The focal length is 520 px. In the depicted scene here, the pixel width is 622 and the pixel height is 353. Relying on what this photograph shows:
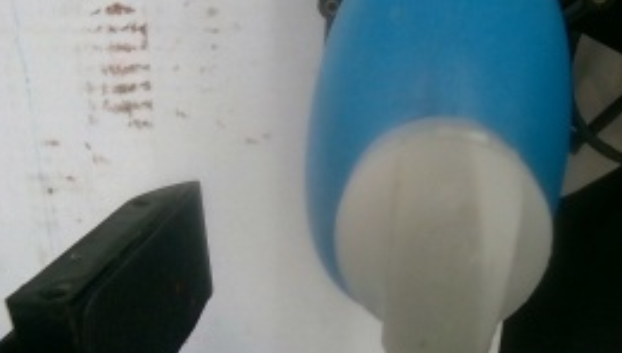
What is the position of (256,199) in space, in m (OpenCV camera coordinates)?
(-0.034, 0.015, 0.343)

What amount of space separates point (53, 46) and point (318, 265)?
21.1 cm

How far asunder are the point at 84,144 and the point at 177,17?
0.329ft

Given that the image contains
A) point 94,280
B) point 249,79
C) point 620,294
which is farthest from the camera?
point 620,294

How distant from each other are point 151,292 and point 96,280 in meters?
0.012

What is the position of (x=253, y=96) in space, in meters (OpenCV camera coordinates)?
(-0.034, -0.049, 0.327)

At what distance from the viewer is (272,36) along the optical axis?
1.040ft

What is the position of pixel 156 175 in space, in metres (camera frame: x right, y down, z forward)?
(-0.098, -0.001, 0.346)

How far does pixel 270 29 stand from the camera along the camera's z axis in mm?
316

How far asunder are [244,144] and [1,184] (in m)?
0.159

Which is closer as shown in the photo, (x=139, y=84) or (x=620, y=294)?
(x=139, y=84)

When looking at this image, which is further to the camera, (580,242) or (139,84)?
(580,242)

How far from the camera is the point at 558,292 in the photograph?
1.451ft

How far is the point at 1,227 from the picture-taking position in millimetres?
365

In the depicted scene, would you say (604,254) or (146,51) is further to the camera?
(604,254)

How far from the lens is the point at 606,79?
0.877 meters

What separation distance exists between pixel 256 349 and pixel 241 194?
11.4 cm

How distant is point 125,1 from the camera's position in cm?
32.0

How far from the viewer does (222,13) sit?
1.038 feet

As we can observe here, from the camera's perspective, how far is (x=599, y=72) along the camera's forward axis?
0.876m

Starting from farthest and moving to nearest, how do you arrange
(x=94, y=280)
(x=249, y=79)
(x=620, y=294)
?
(x=620, y=294), (x=249, y=79), (x=94, y=280)

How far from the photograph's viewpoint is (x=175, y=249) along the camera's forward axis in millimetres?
88

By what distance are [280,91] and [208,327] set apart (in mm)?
171
